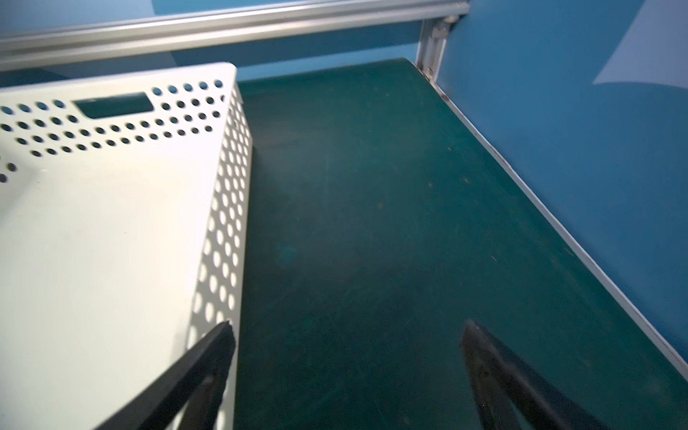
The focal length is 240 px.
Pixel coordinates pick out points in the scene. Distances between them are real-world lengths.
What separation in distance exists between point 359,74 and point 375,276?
322 mm

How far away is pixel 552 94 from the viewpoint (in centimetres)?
24.8

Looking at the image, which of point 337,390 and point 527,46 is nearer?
point 337,390

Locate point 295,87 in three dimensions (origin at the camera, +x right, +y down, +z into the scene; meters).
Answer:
(-0.075, -0.165, 0.371)

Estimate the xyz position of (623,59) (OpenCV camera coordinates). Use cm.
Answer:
(22.2, -10.6, 19.0)

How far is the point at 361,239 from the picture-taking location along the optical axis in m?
0.214

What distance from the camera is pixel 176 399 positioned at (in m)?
0.065

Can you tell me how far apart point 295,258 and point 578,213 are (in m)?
0.278

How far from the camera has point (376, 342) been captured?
166 millimetres

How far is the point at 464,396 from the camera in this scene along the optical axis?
15.0 cm

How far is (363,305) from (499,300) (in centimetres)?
10.4

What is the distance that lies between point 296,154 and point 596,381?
29.8 centimetres

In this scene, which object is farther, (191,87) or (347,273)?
(191,87)

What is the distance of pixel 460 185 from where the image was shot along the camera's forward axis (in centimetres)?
25.3

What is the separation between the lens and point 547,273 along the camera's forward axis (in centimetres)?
19.8

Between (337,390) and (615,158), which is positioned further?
(615,158)

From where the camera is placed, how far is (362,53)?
406mm

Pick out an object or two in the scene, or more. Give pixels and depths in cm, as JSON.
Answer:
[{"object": "white basket", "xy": [223, 223], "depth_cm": 16.2}]
